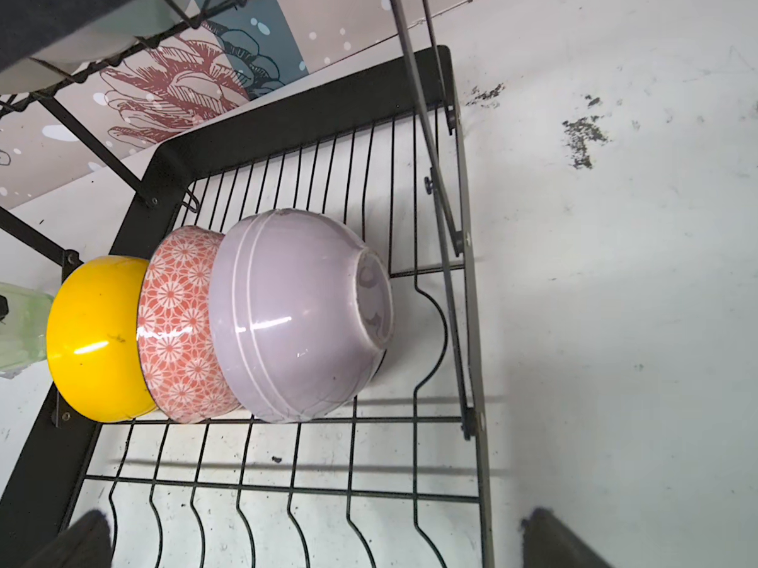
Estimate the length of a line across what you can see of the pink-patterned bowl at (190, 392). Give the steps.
Physical size ≈ 10.4 cm
Edges: (174, 231), (193, 422)
Size in pixels = √((193 − 174)² + (422 − 231)²) = 192 px
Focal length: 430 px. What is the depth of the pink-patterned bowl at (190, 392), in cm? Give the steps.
Depth = focal length × physical size / size in pixels = 430 × 10.4 / 192 = 23.3 cm
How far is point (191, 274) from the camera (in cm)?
22.8
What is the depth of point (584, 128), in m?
0.303
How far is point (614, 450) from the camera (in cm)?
20.7
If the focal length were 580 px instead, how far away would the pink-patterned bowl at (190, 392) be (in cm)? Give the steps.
Depth = focal length × physical size / size in pixels = 580 × 10.4 / 192 = 31.4 cm
